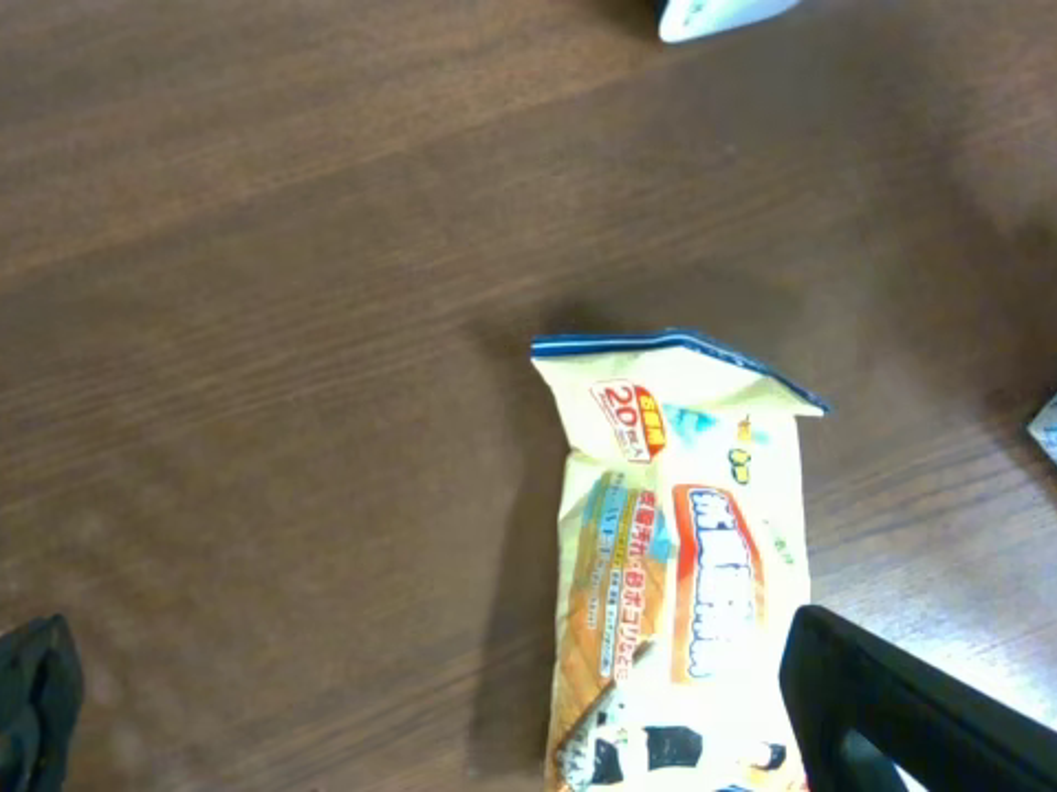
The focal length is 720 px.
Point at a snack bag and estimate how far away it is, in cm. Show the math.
Position in the image: (685, 581)
Edge pixels: (560, 561), (804, 561)
Size in pixels = 804 − 560 = 244 px
Actual size ≈ 10.8 cm
Distance from the camera = focal length × actual size / size in pixels = 720 × 10.8 / 244 = 31.9 cm
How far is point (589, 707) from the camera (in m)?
0.30
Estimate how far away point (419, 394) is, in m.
0.35
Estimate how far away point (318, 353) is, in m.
0.35
